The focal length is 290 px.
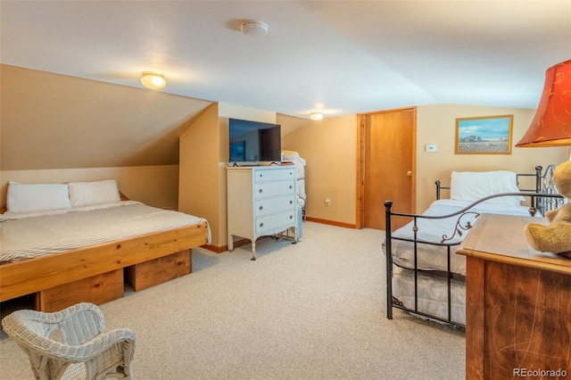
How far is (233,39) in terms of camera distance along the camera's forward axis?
182cm

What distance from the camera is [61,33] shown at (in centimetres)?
171

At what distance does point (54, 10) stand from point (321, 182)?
449cm

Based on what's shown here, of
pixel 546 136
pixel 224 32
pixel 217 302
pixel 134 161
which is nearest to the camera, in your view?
pixel 546 136

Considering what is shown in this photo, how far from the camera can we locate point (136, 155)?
432 cm

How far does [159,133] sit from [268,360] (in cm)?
333

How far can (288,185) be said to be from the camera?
4043mm

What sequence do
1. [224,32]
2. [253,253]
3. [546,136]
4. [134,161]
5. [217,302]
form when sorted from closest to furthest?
[546,136], [224,32], [217,302], [253,253], [134,161]

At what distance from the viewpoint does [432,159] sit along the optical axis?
4.21 meters

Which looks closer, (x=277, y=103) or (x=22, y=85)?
(x=22, y=85)

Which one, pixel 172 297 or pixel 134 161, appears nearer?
pixel 172 297

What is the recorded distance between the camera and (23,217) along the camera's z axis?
3.14 meters

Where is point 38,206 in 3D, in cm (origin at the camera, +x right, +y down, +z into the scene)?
(-291, 19, 342)

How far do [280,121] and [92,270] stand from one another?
3.62m

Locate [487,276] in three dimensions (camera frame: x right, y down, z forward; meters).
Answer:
(0.69, 0.29, 0.99)

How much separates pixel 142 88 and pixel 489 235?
129 inches

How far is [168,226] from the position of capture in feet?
9.57

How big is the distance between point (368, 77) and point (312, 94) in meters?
0.82

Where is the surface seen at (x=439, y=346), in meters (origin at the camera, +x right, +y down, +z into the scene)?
(1.01, 1.02, 1.89)

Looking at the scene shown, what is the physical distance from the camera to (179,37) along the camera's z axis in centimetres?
179

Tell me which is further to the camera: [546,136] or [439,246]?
[439,246]

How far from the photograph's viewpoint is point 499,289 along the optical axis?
974 millimetres

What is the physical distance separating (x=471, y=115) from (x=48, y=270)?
191 inches
